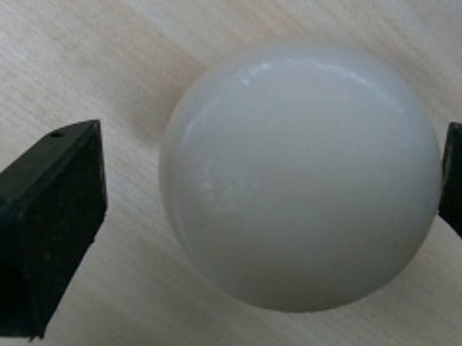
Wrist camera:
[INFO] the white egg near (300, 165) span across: 62 millimeters
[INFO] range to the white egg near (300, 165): 97 millimeters
